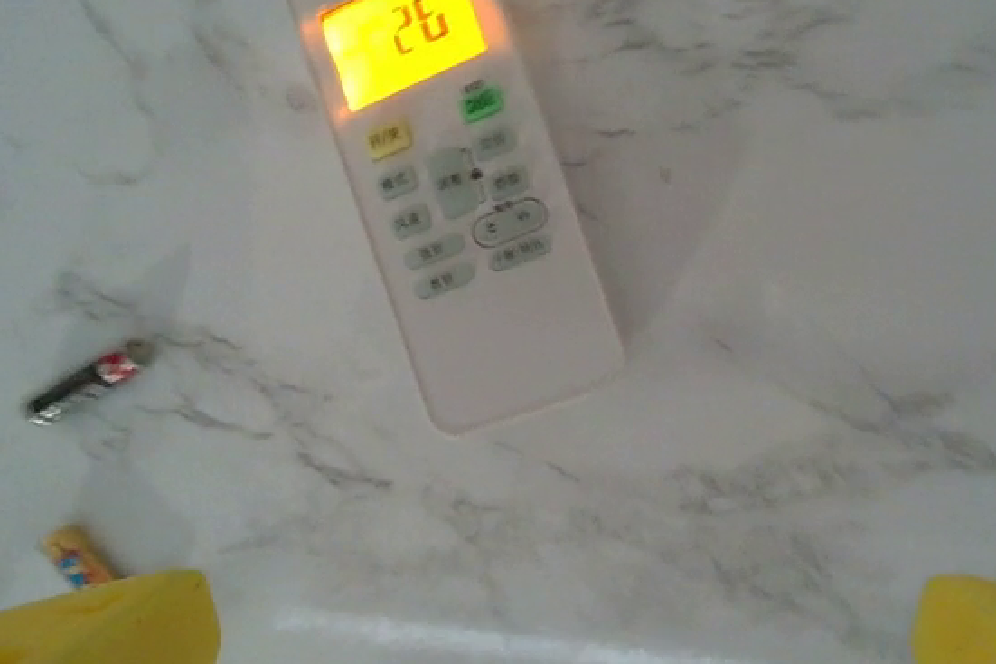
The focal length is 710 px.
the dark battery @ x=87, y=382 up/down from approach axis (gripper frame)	down by 2.9 cm
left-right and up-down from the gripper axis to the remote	left by 2.7 cm / up by 3.5 cm
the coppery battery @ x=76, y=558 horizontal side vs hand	left
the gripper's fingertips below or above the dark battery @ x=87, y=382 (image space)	below
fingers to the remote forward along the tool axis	11.1 cm
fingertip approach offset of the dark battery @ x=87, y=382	11.4 cm
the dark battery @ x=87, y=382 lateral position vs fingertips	left by 14.3 cm
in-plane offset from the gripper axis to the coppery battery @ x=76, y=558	left by 15.0 cm / down by 8.1 cm
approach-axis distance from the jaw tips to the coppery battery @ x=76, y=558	9.6 cm
